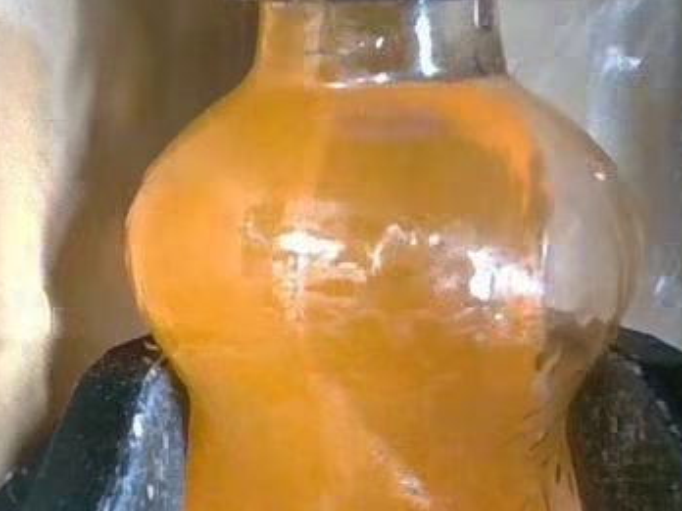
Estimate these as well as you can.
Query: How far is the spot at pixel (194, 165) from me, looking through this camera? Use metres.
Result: roughly 0.083 m
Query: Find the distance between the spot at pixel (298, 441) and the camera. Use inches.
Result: roughly 3.3 in
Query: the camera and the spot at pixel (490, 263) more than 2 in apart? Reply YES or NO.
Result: YES
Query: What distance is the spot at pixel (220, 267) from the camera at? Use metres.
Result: roughly 0.079 m
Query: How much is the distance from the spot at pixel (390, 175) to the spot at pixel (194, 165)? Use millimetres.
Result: roughly 22 mm
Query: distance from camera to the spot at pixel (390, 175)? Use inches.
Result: roughly 3.0 in
